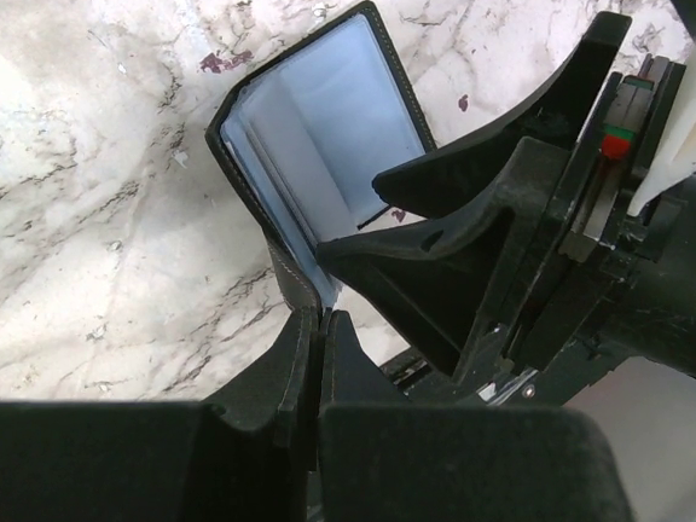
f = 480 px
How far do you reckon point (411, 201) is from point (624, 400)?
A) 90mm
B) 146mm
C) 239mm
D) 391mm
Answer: D
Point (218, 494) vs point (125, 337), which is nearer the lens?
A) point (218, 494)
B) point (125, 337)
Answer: A
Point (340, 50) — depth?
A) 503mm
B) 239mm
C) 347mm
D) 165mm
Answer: B
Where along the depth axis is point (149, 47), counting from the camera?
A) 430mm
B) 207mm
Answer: B
